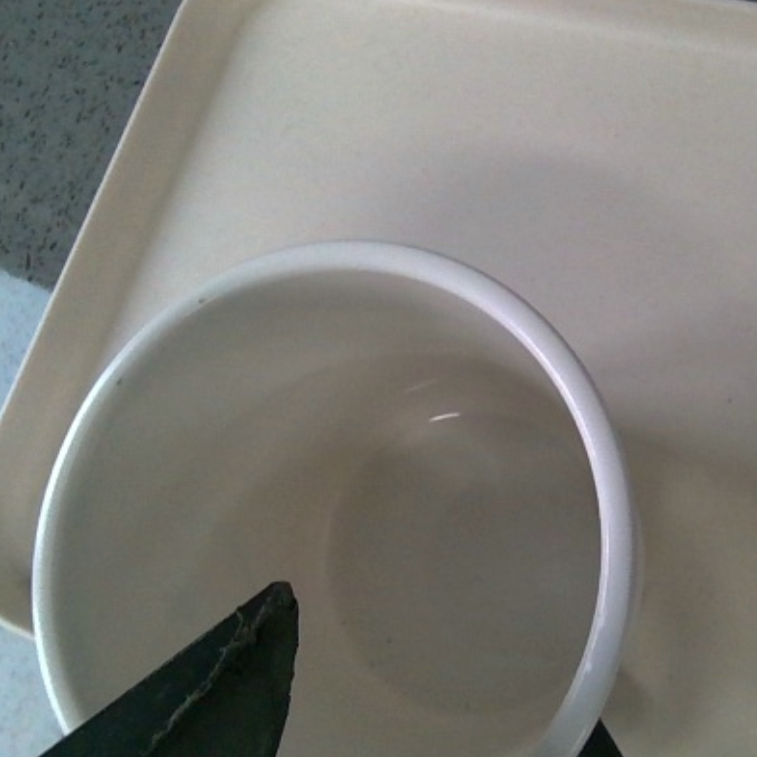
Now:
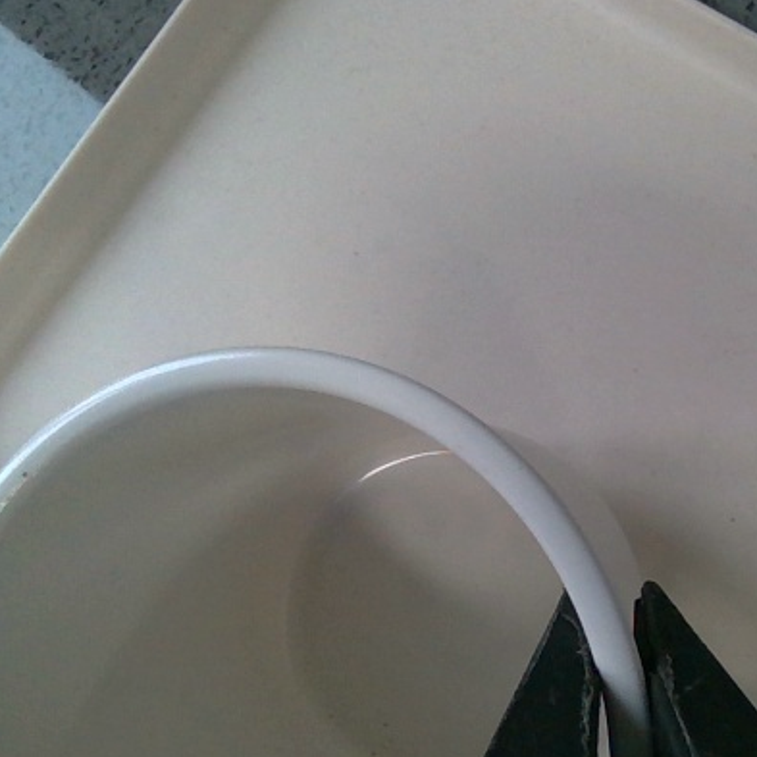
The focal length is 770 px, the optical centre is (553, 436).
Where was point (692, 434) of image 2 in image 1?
[668, 333]
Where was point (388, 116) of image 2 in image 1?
[327, 154]
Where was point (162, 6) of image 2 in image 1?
[118, 131]
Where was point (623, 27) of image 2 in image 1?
[506, 20]
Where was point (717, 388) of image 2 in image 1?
[678, 286]
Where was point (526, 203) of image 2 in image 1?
[464, 186]
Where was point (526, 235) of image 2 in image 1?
[472, 212]
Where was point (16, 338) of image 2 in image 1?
[53, 437]
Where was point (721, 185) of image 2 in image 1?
[629, 117]
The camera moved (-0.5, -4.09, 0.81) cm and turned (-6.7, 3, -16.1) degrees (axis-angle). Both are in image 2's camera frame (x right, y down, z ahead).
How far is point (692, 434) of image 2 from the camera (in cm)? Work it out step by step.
Same point in image 1: (668, 333)
Lens distortion: small
With the camera's turn undone = (668, 333) rotated by (6.7, -3, 16.1) degrees = (666, 273)
Parallax in y = 273 - 434 = -161 px
Pixels from centre = 273 - 436 = -163 px
Depth = (focal length × move down - pixels from centre × move ahead) / parallax = (770 × (-4.09) - (-163) × 0.81) / (-161) = (-3149.3 - (-132.03)) / (-161) = -3017.27 / (-161) = 18.7 cm
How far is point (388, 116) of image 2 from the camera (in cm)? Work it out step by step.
Same point in image 1: (327, 154)
Lens distortion: small
With the camera's turn undone = (327, 154) rotated by (6.7, -3, 16.1) degrees = (376, -20)
Parallax in y = -20 - 116 = -136 px
Pixels from centre = -20 - 436 = -456 px
Depth = (focal length × move down - pixels from centre × move ahead) / parallax = (770 × (-4.09) - (-456) × 0.81) / (-136) = (-3149.3 - (-369.36)) / (-136) = -2779.94 / (-136) = 20.4 cm
